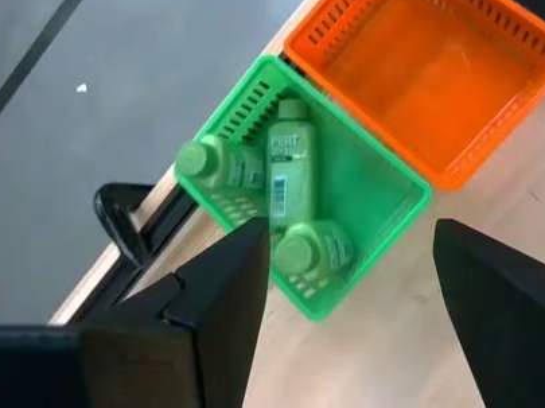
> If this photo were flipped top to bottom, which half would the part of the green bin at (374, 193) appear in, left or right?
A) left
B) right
B
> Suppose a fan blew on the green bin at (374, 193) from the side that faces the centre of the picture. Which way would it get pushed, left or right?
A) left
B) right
B
